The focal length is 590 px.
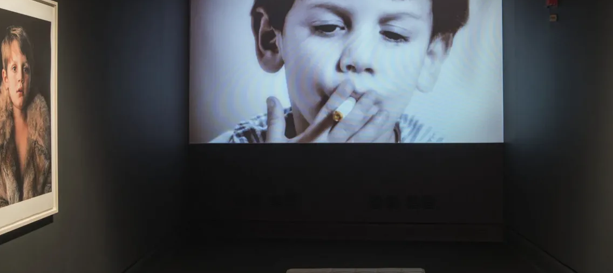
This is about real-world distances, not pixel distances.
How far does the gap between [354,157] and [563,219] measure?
206cm

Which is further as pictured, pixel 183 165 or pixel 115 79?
pixel 183 165

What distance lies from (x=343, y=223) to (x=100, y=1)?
308 centimetres

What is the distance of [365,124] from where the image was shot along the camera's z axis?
5537 mm

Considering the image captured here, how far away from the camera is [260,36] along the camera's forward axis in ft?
18.5

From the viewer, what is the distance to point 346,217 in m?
5.68

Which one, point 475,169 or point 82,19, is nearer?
point 82,19

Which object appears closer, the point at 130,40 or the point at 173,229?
the point at 130,40

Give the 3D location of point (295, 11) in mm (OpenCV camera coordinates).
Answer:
(-98, -1201, 5597)

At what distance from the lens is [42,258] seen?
9.92 ft

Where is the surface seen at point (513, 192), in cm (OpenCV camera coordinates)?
(186, 50, 521)

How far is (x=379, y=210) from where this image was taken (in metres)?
5.63

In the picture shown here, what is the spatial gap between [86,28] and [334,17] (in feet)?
8.56

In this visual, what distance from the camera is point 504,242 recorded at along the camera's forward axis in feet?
17.9

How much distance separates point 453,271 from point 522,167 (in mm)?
1118

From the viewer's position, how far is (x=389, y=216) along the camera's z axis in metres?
5.62

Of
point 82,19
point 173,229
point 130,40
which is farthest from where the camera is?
point 173,229

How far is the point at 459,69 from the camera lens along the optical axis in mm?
5381

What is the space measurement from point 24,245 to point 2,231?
0.77 ft

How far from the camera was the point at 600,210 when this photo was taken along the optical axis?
11.6ft

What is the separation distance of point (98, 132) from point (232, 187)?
2256 millimetres

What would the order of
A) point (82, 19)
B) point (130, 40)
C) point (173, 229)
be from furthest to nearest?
1. point (173, 229)
2. point (130, 40)
3. point (82, 19)

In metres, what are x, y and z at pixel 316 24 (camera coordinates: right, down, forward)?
(0.10, -1.07, 5.55)
